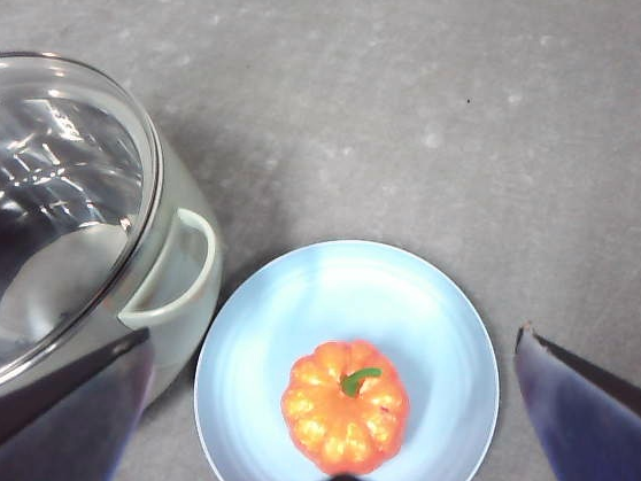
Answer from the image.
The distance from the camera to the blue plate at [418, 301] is 378 millimetres.
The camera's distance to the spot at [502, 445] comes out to 331 millimetres.
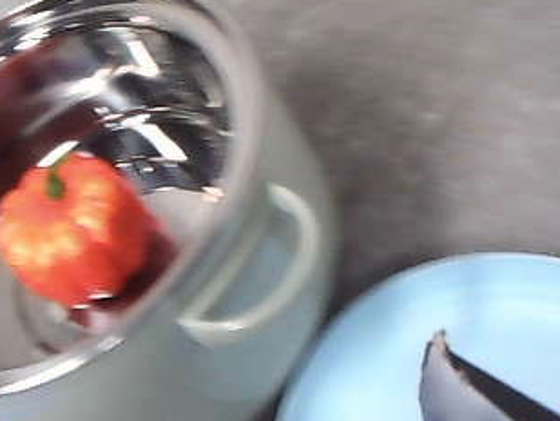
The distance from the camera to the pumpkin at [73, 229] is 392 millimetres.
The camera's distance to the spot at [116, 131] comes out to 479 millimetres.
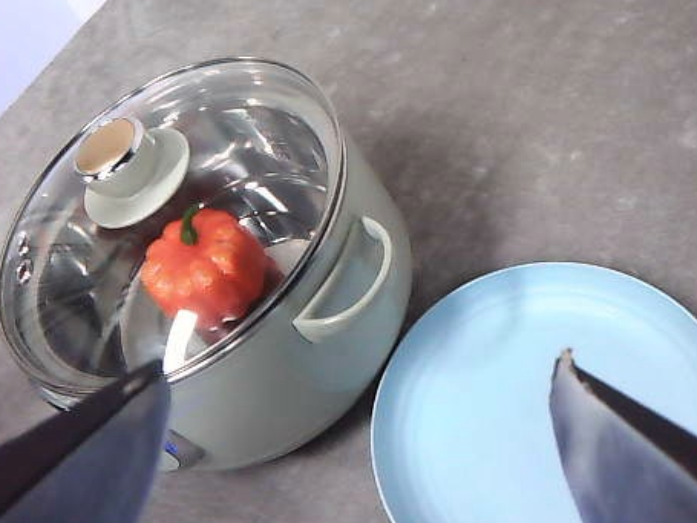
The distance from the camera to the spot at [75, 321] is 460 millimetres.
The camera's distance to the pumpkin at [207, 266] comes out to 432 millimetres.
